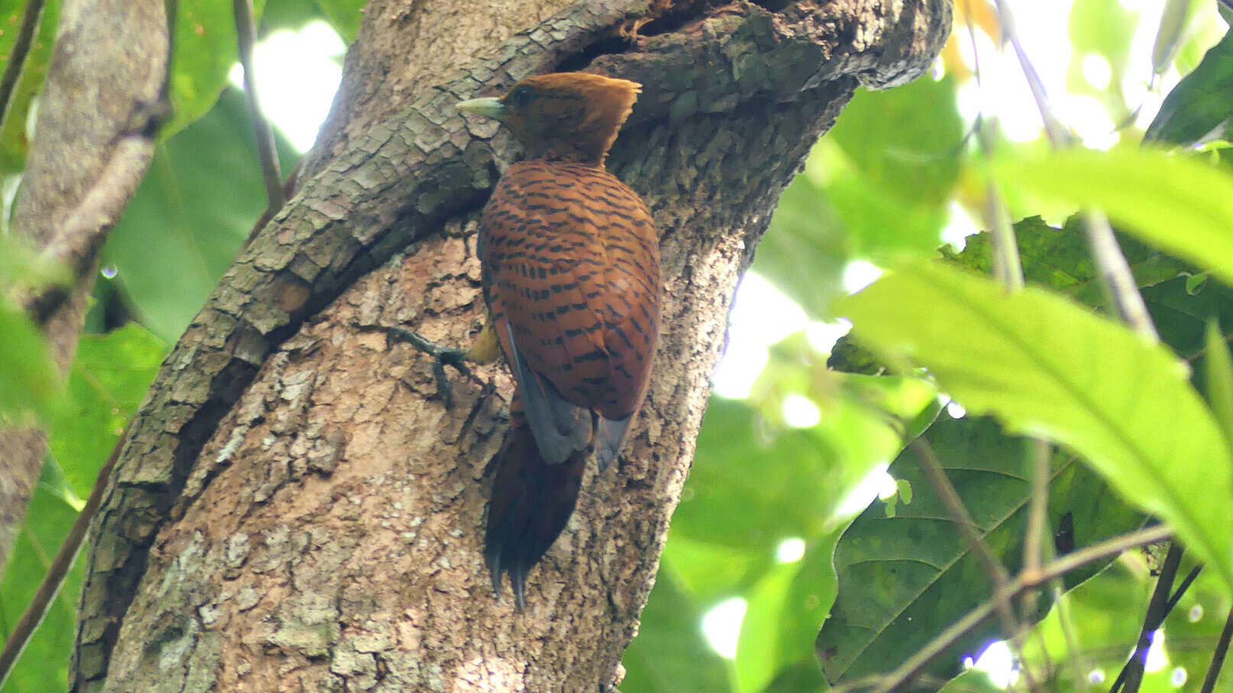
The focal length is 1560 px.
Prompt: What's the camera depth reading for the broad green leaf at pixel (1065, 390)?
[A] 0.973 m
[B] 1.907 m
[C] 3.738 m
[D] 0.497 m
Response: D

